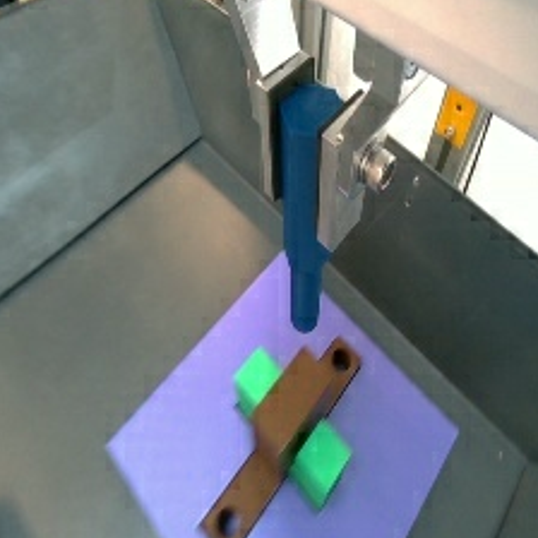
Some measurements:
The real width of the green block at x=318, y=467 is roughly 3.2 cm.
